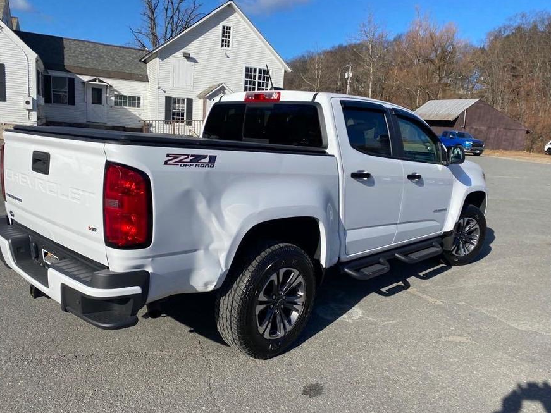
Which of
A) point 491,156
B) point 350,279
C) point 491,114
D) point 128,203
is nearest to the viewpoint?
point 128,203

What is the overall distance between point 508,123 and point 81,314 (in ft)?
174

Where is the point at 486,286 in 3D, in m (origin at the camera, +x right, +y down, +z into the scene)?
(2.51, 0.96, 5.24)

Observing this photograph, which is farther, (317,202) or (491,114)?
(491,114)

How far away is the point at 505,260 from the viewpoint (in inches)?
252

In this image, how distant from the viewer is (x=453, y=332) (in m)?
4.00

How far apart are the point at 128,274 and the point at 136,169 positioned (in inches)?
23.5

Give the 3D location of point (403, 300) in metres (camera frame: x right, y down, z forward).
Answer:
(1.37, 1.00, 4.70)

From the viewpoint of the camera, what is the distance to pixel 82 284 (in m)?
2.51

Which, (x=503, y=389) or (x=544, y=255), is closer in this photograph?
(x=503, y=389)

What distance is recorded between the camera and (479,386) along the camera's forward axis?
10.3 feet

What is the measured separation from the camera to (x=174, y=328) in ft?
12.2

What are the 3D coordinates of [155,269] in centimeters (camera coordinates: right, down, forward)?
(-71, 37, 261)

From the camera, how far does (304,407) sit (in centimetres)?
279

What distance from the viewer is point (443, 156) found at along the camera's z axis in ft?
16.9

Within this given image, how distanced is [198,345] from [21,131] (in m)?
2.19

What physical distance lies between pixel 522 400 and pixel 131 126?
28.2 m

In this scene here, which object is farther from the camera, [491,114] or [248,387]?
[491,114]

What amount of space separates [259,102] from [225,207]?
1.86m

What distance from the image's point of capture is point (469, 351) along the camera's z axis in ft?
12.0

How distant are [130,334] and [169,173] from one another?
66.6 inches

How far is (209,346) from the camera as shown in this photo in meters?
3.46

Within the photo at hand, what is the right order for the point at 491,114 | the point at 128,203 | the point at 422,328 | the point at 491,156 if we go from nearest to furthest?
the point at 128,203, the point at 422,328, the point at 491,156, the point at 491,114
